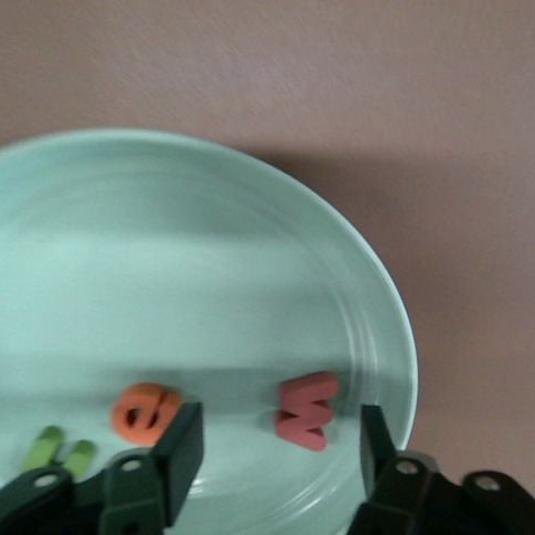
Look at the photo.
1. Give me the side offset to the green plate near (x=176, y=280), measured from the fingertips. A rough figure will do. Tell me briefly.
For the green plate near (x=176, y=280): 0.04 m left.
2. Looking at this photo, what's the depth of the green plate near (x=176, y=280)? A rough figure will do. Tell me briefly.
About 0.17 m from the camera.
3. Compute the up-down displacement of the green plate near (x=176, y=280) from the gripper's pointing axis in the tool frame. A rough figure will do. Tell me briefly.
Approximately 0.05 m up.
